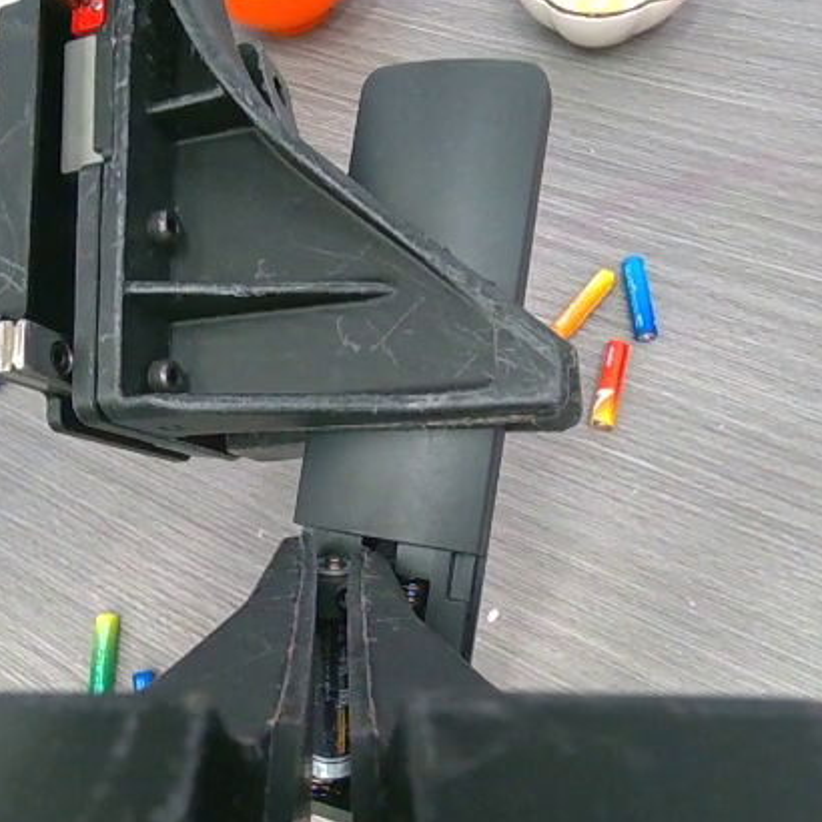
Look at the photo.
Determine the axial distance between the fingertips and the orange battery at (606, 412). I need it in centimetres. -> 16.4 cm
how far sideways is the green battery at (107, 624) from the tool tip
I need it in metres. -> left: 0.109 m
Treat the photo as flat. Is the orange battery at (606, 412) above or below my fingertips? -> above
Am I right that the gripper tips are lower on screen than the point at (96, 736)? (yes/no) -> no
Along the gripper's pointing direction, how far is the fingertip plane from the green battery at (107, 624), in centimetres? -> 9.6 cm
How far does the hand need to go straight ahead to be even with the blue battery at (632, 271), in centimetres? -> 23.1 cm
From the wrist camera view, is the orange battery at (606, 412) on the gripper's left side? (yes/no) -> no
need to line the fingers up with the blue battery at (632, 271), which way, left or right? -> right
